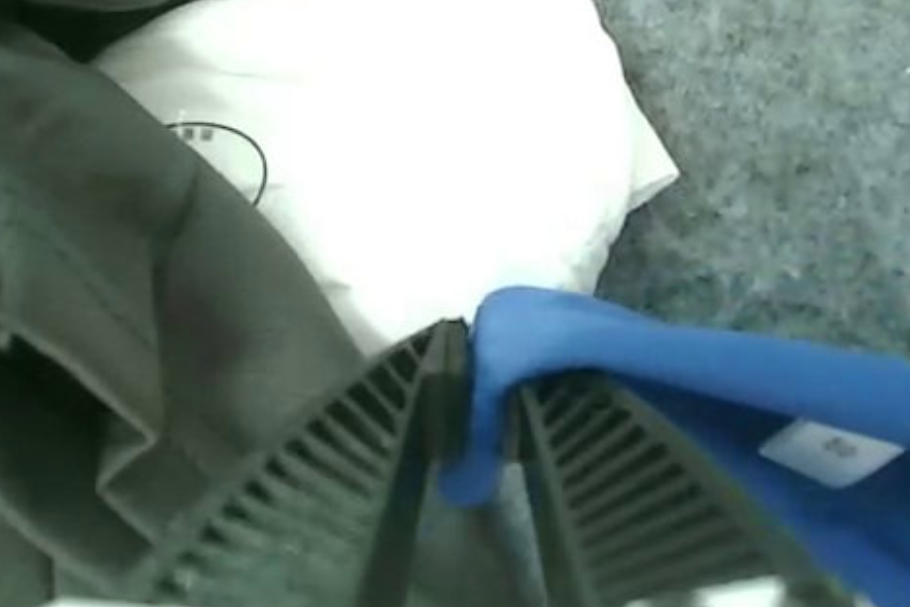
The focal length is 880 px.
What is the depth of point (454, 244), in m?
0.142
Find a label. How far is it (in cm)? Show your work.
Location: (831, 456)
Edge pixels: (770, 440), (877, 469)
Size in pixels = sqrt((877 - 770)**2 + (469 - 440)**2) = 111 px
True size ~ 1.6 cm
Depth = focal length * true size / size in pixels = 880 * 1.6 / 111 = 12.7 cm
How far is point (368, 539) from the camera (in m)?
0.083
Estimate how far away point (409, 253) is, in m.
0.143
